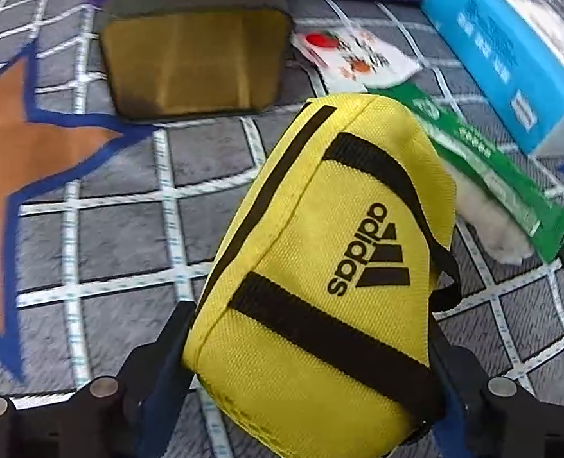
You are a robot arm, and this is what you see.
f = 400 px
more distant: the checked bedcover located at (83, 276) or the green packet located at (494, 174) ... The green packet.
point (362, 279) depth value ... 3.5 inches.
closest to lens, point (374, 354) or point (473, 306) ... Point (374, 354).
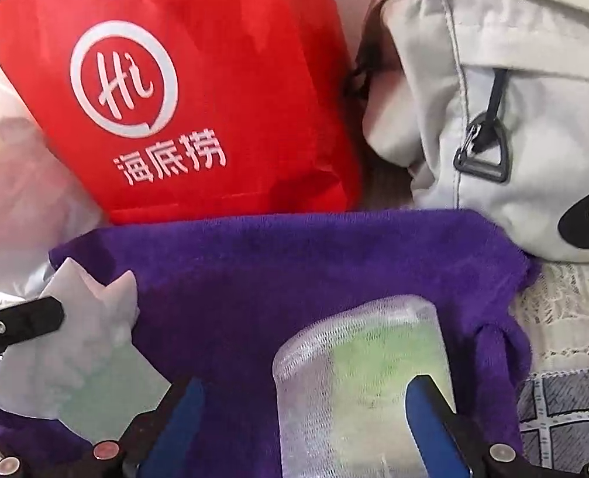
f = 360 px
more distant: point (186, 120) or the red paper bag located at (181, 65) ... Point (186, 120).
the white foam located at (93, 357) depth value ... 6.8 inches.
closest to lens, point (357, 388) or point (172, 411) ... Point (172, 411).
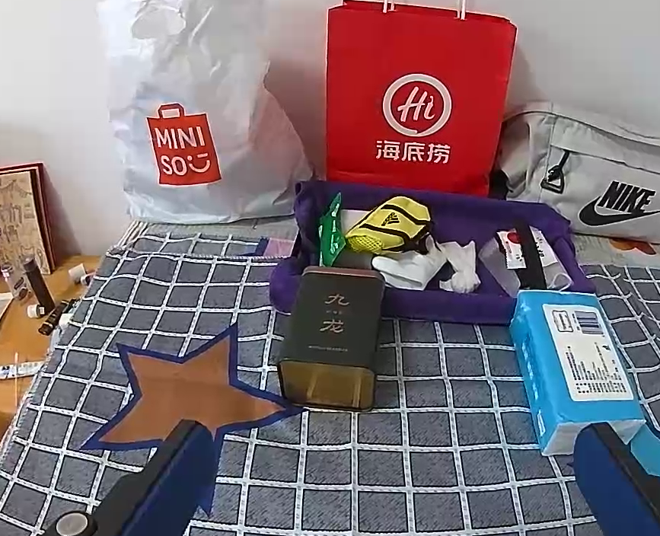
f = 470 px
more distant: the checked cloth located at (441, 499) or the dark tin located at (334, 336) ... The dark tin.
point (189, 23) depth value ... 16.7 inches.
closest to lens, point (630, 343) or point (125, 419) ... Point (125, 419).
